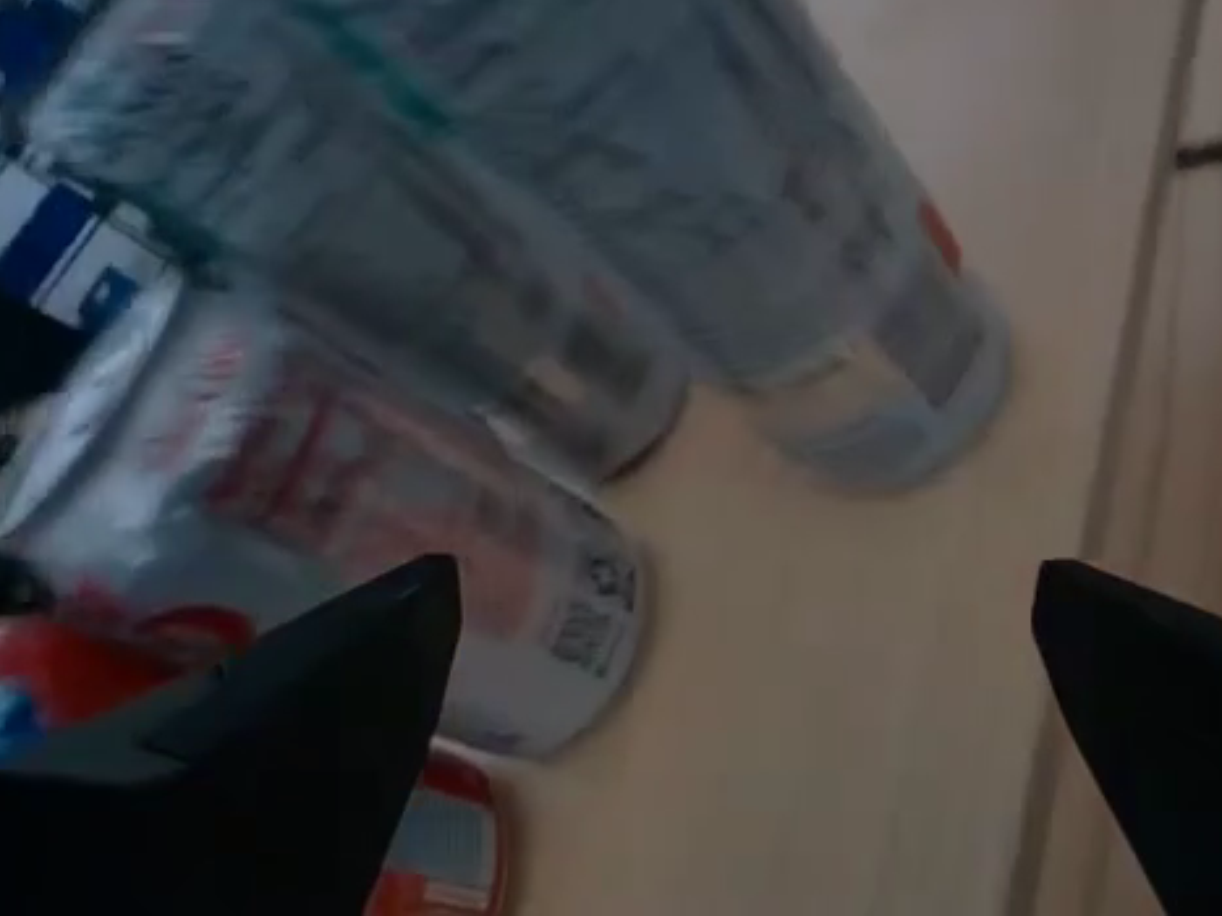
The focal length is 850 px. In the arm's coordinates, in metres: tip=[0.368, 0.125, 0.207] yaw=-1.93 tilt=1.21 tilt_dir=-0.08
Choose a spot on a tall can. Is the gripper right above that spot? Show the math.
Tall can: at (213, 113)
Going straight down, the gripper lands at: (953, 759)
Gap right in the picture ≈ -0.066 m
Gap up in the picture ≈ 0.095 m
Picture right, in the arm's axes = (cos(yaw), sin(yaw)) = (cos(-1.93), sin(-1.93)) = (-0.352, -0.936)
Picture up, in the arm's axes = (-sin(yaw), cos(yaw)) = (0.936, -0.352)
Move = gap right · picture right + gap up · picture up = -0.066 · (-0.352, -0.936) + 0.095 · (0.936, -0.352) = (0.112, 0.028) m
Target = tip + move = (0.368, 0.125) + (0.112, 0.028) = (0.480, 0.153) m
Length of the move = √(0.112² + 0.028²) = 0.115 m
Lined up (within 0.02 m)? 0.115 ≥ 0.02, so no
